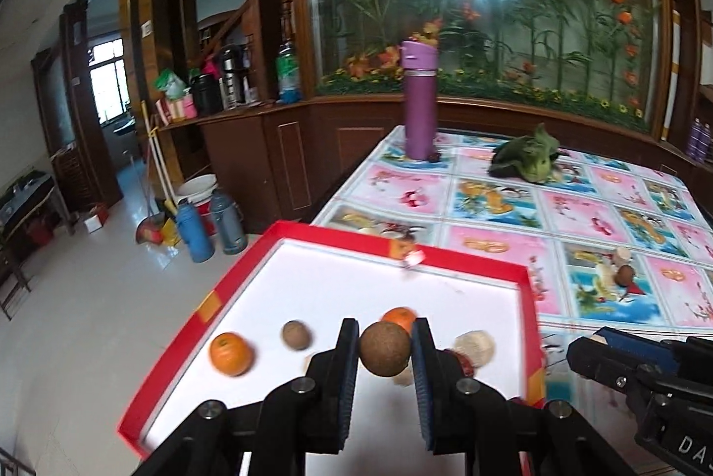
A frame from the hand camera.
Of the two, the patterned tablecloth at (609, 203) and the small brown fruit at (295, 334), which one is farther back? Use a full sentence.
Checking the patterned tablecloth at (609, 203) against the small brown fruit at (295, 334), the farther from the camera turns out to be the patterned tablecloth.

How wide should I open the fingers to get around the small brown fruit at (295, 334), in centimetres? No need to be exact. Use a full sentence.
In reality, the small brown fruit at (295, 334) is 2 centimetres wide.

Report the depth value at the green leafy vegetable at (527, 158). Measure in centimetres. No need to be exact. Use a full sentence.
The camera sees the green leafy vegetable at (527, 158) at a depth of 43 centimetres.

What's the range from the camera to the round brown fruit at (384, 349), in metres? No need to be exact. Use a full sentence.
From the viewpoint of this photo, the round brown fruit at (384, 349) is 0.10 metres away.

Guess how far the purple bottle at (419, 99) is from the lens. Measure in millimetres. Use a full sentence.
The purple bottle at (419, 99) is at a depth of 469 millimetres.

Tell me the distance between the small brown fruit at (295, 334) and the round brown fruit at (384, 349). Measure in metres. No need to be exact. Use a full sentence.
A string stretched from the small brown fruit at (295, 334) to the round brown fruit at (384, 349) would measure 0.12 metres.

